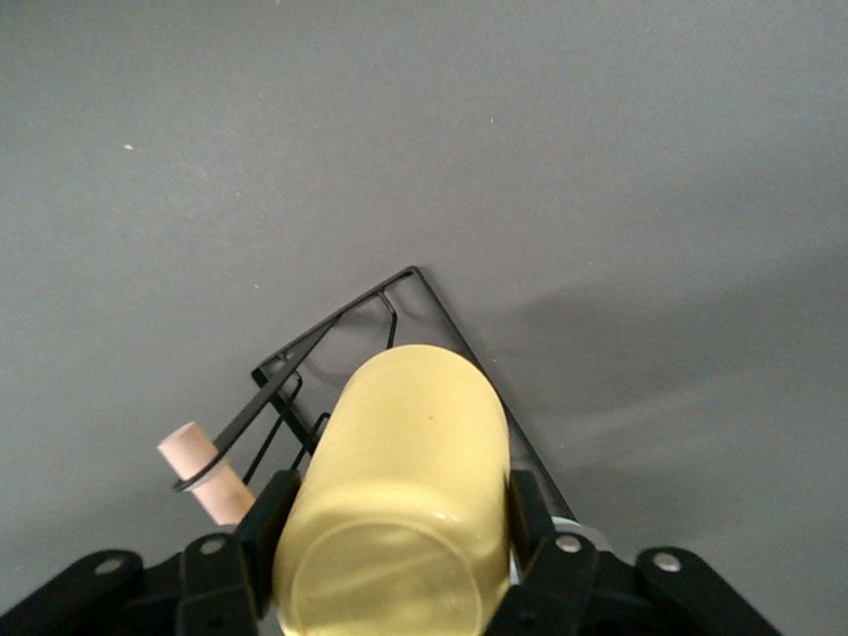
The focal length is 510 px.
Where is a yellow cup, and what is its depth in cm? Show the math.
Pixel: (410, 451)
Endpoints: (298, 490), (505, 490)
Span in pixels = 505 - 298 = 207 px
Real span ≈ 5.3 cm
Depth = focal length × real span / span in pixels = 510 × 5.3 / 207 = 13.1 cm
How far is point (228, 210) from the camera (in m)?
0.32
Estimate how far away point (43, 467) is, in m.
0.38
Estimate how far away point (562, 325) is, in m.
0.33
